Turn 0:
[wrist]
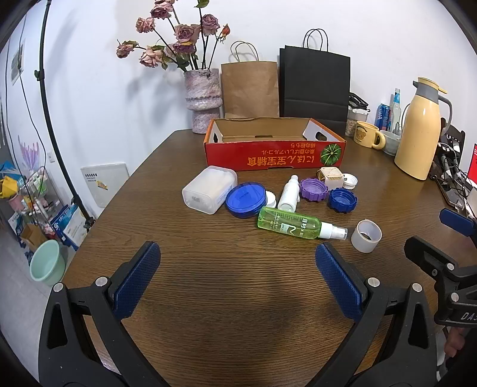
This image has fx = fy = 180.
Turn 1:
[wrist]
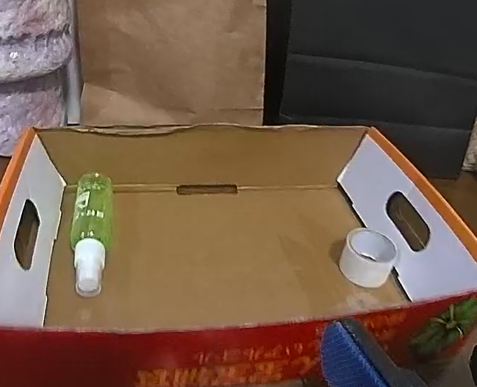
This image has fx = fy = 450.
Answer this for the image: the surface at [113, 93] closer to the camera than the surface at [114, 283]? no
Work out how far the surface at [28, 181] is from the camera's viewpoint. 31.3 cm
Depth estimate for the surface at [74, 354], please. 20.1 cm
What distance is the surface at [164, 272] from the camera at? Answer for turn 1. 33.0 cm
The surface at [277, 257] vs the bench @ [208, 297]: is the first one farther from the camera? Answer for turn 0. yes
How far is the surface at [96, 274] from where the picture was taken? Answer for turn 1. 29.4 cm
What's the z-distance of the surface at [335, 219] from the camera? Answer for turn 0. 26.4 cm
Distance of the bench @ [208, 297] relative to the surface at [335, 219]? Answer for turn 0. 22.3 cm
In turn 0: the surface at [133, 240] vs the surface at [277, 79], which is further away the surface at [277, 79]
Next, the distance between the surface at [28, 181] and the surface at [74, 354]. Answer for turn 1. 16.4 cm
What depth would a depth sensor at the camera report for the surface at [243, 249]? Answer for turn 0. 23.3 cm
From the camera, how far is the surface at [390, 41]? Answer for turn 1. 43.0 cm
